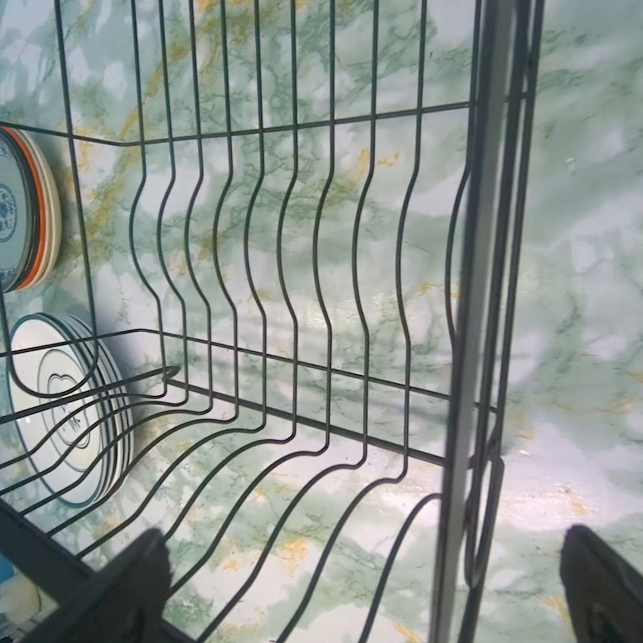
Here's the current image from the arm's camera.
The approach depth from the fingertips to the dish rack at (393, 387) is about 0.14 metres.
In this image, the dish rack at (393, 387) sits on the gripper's right.
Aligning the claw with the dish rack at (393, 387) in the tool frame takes 0.02 metres to the right and 0.05 metres down.
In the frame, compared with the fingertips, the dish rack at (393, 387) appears higher.
